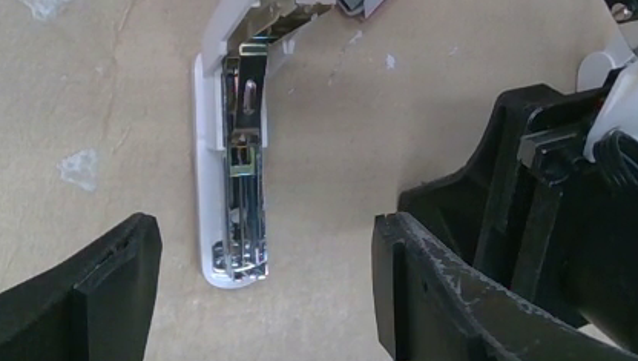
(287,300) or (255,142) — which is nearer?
(255,142)

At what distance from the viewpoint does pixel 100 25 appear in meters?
0.265

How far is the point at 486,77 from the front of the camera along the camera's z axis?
343mm

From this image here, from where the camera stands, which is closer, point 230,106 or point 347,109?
point 230,106

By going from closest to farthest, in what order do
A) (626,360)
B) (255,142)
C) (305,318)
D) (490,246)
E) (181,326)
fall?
(626,360) → (490,246) → (255,142) → (181,326) → (305,318)

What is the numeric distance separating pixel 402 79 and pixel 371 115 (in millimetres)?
25

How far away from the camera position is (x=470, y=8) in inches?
13.13

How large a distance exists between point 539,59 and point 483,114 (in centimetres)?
4.7

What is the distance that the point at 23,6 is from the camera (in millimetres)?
253

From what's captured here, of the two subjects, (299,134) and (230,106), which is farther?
(299,134)

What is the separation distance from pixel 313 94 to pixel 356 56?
0.094 ft

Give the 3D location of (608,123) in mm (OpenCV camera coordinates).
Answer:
(91, -18, 207)

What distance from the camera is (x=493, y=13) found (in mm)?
340

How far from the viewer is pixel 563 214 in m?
0.211

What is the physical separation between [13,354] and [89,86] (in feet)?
0.690

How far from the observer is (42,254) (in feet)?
0.883

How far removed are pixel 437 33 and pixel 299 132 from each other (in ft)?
0.292

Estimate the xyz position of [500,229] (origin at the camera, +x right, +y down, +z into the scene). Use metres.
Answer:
(0.064, 0.017, 0.235)

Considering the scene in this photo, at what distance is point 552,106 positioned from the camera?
0.695ft

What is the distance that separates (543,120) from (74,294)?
0.533 feet

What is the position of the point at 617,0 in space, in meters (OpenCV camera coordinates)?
(0.089, -0.054, 0.193)

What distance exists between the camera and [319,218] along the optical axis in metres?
0.316

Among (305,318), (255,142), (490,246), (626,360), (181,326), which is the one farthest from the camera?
(305,318)
